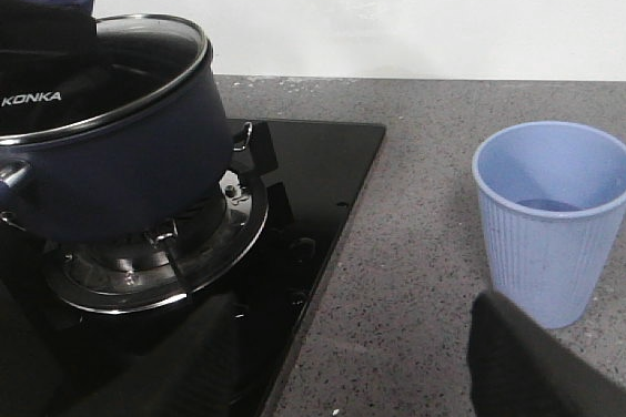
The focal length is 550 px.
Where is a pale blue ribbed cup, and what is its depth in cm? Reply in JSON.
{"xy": [555, 219], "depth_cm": 26.2}
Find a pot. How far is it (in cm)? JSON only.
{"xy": [105, 158], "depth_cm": 31.2}
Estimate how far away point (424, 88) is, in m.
0.581
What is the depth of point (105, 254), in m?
0.389
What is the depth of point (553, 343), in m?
0.089
